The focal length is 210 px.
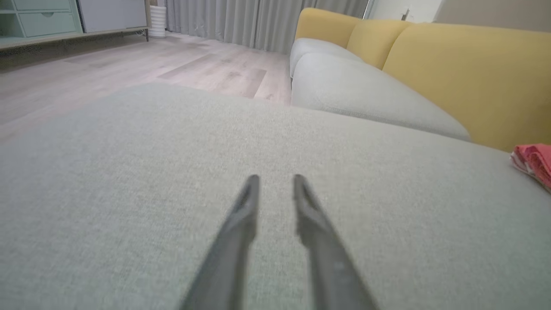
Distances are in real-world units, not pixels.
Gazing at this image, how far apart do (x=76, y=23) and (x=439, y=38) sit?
7.994 feet

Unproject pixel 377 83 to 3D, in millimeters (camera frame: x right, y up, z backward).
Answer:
(408, 321, -830)

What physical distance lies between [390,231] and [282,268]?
0.115m

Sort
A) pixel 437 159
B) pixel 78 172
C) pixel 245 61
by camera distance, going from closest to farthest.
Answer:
pixel 78 172
pixel 437 159
pixel 245 61

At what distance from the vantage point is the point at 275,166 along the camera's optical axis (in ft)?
0.816

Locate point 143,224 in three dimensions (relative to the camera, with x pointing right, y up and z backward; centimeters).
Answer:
(-10.7, -4.9, -16.9)

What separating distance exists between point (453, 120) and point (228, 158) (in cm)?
82.6

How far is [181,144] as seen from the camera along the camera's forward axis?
0.255 meters

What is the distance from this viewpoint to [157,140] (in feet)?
0.841

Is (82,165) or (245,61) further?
(245,61)

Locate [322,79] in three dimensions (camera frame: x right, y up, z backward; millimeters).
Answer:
(182, 331, -816)

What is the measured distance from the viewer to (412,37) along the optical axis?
3.945 ft

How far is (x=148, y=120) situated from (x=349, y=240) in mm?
298

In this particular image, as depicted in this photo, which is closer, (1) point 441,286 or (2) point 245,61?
(1) point 441,286

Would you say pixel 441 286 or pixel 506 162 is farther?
pixel 506 162

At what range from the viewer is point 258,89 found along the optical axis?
5.475ft

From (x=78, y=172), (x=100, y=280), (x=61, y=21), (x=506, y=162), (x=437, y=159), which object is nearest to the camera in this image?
(x=100, y=280)

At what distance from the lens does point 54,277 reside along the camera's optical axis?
13.1cm

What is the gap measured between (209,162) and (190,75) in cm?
169.6

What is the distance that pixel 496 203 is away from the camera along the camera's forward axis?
262 millimetres

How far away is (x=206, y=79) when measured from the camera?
1658 millimetres

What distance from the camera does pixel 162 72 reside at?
160.2cm

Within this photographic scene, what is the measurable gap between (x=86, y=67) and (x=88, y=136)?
1.743 metres
